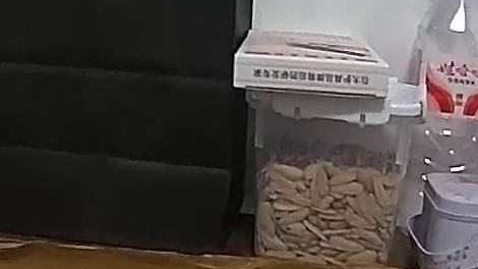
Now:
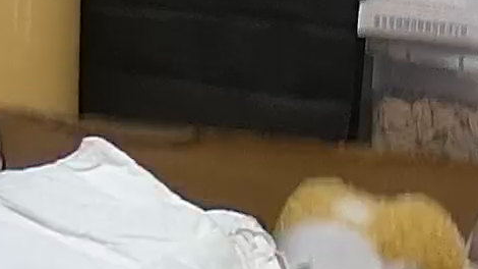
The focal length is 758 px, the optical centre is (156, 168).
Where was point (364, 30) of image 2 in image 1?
[243, 81]
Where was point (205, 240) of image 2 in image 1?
moved
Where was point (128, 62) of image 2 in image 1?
out of view
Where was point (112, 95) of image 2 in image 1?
out of view
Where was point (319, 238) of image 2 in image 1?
out of view
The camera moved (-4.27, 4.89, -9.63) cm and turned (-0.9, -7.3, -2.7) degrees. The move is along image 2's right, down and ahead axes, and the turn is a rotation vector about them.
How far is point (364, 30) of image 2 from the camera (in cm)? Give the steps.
Same point in image 1: (243, 81)
Lens distortion: too large to triangulate
Estimated depth ≈ 54.7 cm
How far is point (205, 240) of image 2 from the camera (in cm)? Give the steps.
Same point in image 1: it moved, so can't triangulate
Estimated depth ≈ 14.2 cm
